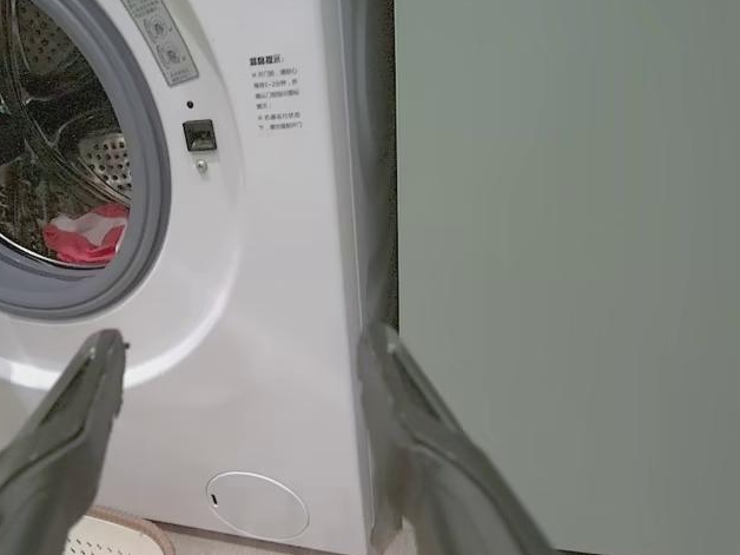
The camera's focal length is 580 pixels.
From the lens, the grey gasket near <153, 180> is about 41.7cm away.
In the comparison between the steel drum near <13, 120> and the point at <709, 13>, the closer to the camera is the point at <709, 13>.
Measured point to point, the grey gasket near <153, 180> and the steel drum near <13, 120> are 42.9cm apart.
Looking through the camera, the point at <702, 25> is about 33.3cm away.
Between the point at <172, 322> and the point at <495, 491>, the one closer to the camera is the point at <495, 491>.
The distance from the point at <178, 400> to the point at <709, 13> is 47.2cm.
